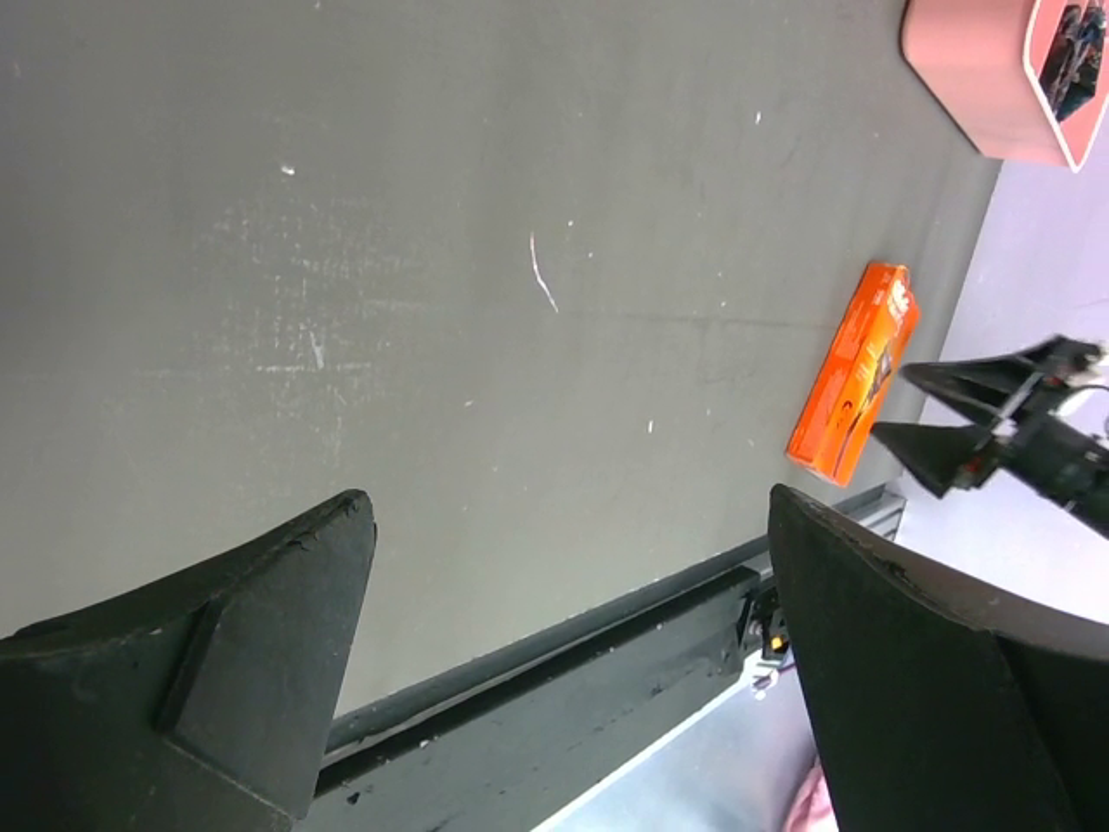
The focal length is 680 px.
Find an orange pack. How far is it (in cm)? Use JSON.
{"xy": [884, 312], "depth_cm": 55.2}
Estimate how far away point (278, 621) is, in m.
0.101
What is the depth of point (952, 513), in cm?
84.1
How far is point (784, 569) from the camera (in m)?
0.137
